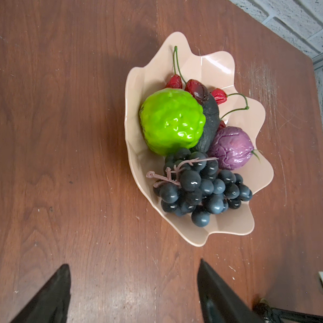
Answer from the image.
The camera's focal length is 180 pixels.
In image space, the end effector points at the lime-green ball at (172, 119) after moving up.
Measured at the fingertips, my distance to the pale pink fruit bowl at (231, 229) is 7.5 in.
The forward offset of the black avocado at (210, 119) from the gripper's fingertips along the gripper's pointing direction is 7.6 in.
Measured sideways from the fingers, the position of the lime-green ball at (172, 119) is 1.8 in to the right.
